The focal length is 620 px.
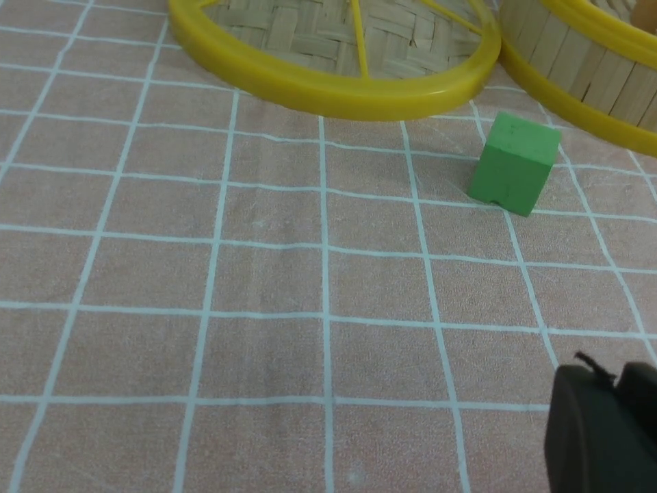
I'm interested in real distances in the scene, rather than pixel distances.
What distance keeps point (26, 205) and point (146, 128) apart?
71 millimetres

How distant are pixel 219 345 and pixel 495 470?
0.354 ft

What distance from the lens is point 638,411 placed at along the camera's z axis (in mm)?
95

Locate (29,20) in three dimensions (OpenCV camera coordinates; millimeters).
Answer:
(-168, -127, 362)

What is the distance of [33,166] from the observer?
0.28 m

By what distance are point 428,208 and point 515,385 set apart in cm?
10.0

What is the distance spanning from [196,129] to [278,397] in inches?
6.16

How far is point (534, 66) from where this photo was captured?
379 millimetres

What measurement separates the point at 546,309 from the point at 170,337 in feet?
0.51

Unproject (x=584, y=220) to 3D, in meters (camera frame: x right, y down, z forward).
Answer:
(0.131, -0.013, 0.310)

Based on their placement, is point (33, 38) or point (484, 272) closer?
point (484, 272)

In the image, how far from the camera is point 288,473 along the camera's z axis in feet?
0.66

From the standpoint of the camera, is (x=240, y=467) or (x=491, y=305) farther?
(x=491, y=305)

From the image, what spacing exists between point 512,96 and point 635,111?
72mm

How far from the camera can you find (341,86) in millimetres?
329

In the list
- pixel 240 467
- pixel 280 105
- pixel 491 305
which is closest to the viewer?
pixel 240 467

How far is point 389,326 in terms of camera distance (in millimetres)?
246

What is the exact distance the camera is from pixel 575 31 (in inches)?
13.69

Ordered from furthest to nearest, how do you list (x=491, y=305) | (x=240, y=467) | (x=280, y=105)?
1. (x=280, y=105)
2. (x=491, y=305)
3. (x=240, y=467)

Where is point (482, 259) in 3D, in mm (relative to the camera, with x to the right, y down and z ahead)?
(71, 6, 280)

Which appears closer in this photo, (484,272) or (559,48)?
(484,272)

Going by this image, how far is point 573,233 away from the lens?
0.992 feet

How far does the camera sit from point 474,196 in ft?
1.02
